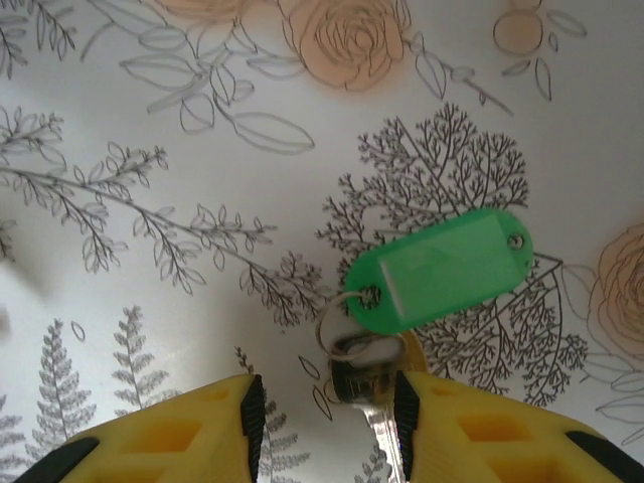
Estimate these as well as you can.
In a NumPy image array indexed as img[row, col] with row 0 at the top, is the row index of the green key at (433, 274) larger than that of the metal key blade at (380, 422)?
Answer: no
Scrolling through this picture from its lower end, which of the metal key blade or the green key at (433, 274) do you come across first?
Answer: the metal key blade
